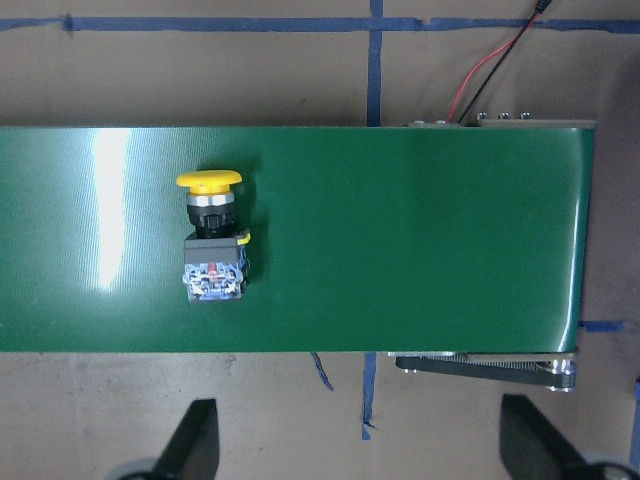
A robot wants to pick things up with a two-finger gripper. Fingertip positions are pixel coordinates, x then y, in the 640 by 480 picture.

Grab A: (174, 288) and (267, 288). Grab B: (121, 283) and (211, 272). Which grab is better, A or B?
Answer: A

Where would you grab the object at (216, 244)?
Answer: [[174, 235], [266, 229]]

